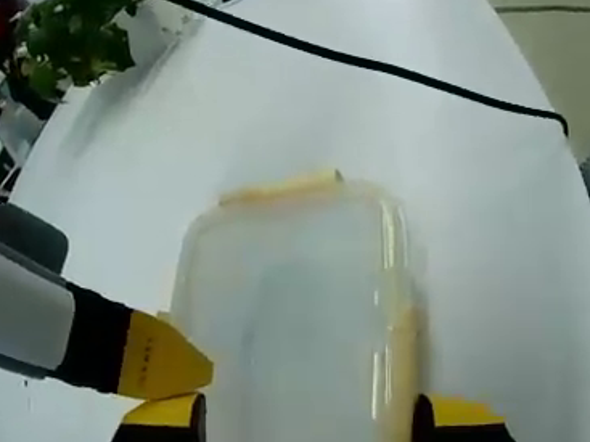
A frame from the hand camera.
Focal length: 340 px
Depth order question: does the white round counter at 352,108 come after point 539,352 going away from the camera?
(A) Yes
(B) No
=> A
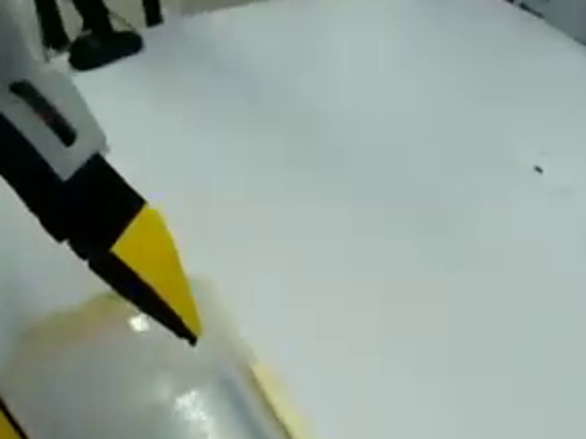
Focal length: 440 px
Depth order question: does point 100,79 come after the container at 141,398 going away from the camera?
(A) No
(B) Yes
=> B
